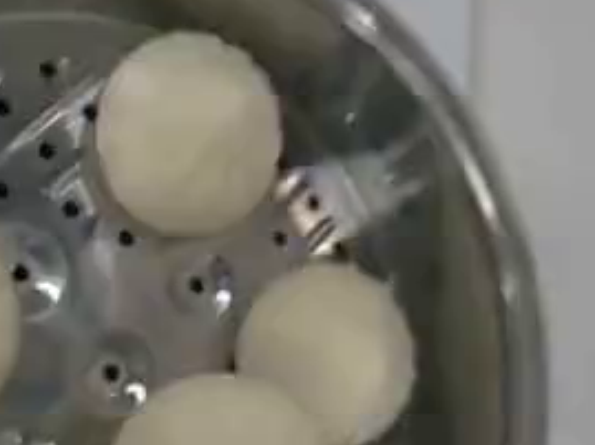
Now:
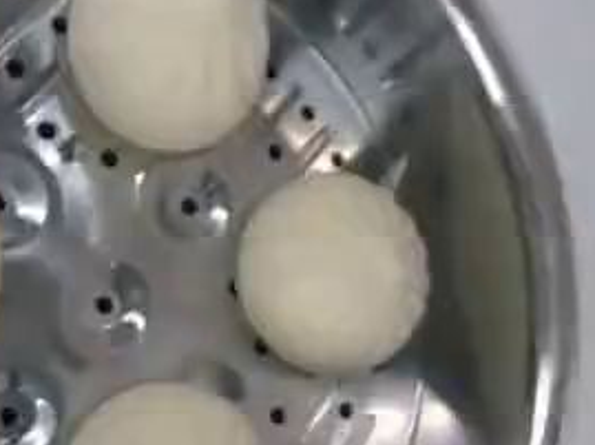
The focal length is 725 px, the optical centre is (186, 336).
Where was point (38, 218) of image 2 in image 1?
[57, 290]
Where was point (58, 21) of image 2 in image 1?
[90, 108]
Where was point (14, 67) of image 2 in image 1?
[46, 150]
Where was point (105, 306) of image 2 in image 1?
[112, 374]
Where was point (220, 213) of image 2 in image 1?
[224, 296]
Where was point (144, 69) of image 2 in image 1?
[164, 162]
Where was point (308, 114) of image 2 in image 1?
[314, 203]
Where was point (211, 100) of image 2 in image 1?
[223, 191]
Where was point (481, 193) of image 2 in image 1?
[468, 290]
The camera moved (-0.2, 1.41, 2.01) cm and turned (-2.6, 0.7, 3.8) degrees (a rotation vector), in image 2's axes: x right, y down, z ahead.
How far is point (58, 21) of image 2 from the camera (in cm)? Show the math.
Match in image 1: (90, 108)
Lens distortion: small
With the camera's turn undone = (90, 108) rotated by (2.6, -0.7, -3.8) degrees = (63, 78)
Disparity in y = 78 - 21 = 57 px
Pixels from centre = 78 - 336 = -258 px
Depth = (focal length · move down - pixels from centre · move ahead) / disparity = (725 · 1.41 - (-258) · 2.01) / 57 = (1022.25 - (-518.58)) / 57 = 1540.83 / 57 = 27.0 cm
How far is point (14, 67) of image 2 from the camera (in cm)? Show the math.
Match in image 1: (46, 150)
Lens distortion: small
With the camera's turn undone = (46, 150) rotated by (2.6, -0.7, -3.8) degrees = (22, 124)
Disparity in y = 124 - 67 = 57 px
Pixels from centre = 124 - 336 = -212 px
Depth = (focal length · move down - pixels from centre · move ahead) / disparity = (725 · 1.41 - (-212) · 2.01) / 57 = (1022.25 - (-426.12)) / 57 = 1448.37 / 57 = 25.4 cm
